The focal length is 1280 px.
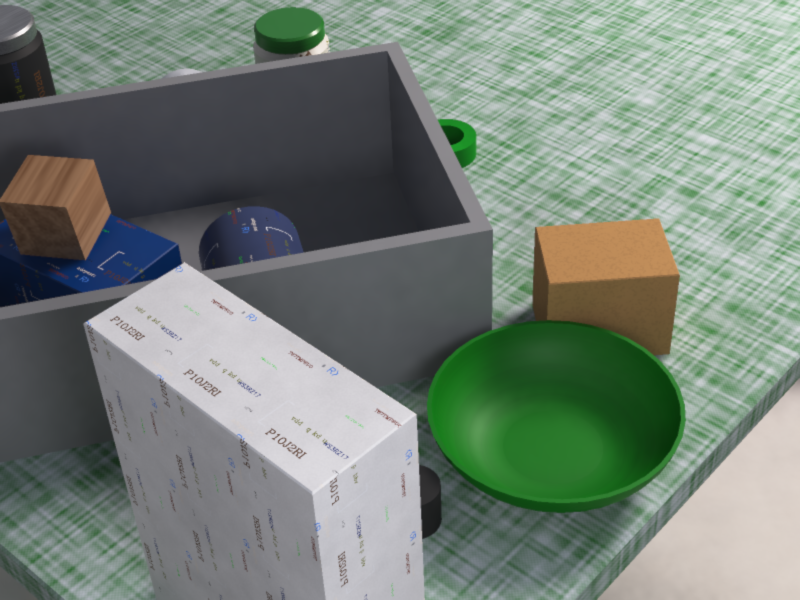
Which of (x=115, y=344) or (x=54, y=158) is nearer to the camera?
(x=115, y=344)

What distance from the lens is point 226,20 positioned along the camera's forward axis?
1.320m

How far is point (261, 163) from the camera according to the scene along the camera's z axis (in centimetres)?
105.5

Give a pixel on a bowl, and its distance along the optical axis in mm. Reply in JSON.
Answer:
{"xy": [556, 415], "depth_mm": 864}

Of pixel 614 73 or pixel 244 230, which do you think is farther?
pixel 614 73

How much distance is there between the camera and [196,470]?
60.8 centimetres

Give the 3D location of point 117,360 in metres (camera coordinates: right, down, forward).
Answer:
(-0.134, 0.029, 0.609)

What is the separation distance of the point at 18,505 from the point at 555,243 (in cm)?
40.0

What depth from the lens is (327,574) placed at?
22.27 inches

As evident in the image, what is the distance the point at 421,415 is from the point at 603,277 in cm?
15.5

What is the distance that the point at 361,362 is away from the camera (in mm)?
879

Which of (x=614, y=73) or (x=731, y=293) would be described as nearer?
(x=731, y=293)

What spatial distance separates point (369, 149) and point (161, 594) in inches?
17.94

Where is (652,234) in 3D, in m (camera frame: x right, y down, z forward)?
(0.177, -0.046, 0.898)

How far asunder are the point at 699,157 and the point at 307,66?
1.136 ft

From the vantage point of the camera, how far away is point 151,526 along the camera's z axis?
2.285ft

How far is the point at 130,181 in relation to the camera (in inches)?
40.77

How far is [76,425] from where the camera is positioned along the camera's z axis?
2.797 ft
